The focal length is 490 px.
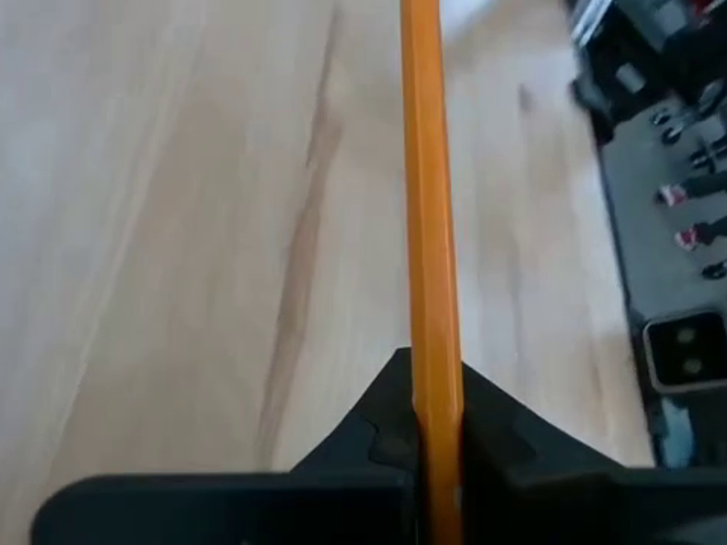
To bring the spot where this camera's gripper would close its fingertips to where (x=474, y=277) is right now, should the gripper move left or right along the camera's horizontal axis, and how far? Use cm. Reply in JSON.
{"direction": "right", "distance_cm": 3.8}

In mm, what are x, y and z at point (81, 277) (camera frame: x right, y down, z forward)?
(-70, 1, 121)

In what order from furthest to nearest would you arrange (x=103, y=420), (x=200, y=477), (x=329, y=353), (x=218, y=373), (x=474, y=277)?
1. (x=474, y=277)
2. (x=329, y=353)
3. (x=218, y=373)
4. (x=103, y=420)
5. (x=200, y=477)

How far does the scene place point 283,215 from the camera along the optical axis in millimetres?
166

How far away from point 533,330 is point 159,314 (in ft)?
0.557

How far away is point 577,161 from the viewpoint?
338mm

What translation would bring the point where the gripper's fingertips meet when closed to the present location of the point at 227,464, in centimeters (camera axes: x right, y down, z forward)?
(-4.7, 2.9, 1.7)

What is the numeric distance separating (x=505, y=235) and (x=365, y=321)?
109mm

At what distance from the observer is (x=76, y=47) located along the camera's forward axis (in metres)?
0.142

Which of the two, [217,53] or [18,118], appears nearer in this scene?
[18,118]

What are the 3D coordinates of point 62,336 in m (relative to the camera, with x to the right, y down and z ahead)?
(-0.070, 0.015, 0.114)

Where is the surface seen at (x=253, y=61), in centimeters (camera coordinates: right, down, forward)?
(-4.1, -7.9, 18.3)

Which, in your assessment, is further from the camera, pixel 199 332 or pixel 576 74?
pixel 576 74

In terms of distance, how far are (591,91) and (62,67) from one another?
37.6 centimetres

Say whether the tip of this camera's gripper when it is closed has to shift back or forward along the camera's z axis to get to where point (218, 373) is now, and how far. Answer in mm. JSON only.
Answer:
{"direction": "forward", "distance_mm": 24}

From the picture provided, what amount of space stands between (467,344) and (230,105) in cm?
12.7

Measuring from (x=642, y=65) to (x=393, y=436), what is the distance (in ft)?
2.135

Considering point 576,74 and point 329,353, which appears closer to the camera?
point 329,353

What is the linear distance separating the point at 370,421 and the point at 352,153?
14.5 cm

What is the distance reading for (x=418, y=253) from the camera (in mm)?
74

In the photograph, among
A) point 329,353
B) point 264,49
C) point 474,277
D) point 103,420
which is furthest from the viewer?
point 474,277

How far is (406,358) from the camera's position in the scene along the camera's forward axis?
9.9 cm

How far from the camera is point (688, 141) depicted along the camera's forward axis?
367.4 cm

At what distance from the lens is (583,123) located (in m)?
0.370

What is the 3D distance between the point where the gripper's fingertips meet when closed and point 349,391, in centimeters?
5.4

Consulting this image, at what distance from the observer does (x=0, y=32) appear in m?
0.131

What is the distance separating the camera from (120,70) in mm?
148
